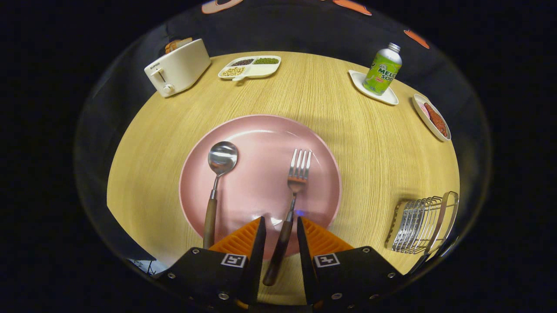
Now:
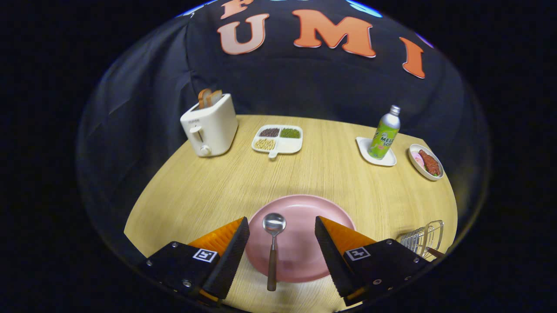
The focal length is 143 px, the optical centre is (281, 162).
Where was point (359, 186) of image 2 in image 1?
[349, 116]
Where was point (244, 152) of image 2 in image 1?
[209, 83]
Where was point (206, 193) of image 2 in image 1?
[163, 131]
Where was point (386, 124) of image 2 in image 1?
[385, 57]
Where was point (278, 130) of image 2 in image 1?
[253, 60]
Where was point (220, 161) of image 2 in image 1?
[183, 97]
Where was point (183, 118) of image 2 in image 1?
[147, 67]
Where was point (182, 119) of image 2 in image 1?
[146, 68]
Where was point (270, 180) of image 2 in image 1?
[230, 105]
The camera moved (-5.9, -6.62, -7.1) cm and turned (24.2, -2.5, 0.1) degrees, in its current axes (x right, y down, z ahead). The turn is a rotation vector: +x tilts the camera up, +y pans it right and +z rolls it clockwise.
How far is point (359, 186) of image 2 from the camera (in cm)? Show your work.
Match in image 1: (349, 116)
Lens distortion: too large to triangulate
Depth by eye ≈ 32.1 cm
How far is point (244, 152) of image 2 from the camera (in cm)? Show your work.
Match in image 1: (209, 83)
Lens distortion: too large to triangulate
Depth by eye ≈ 44.6 cm
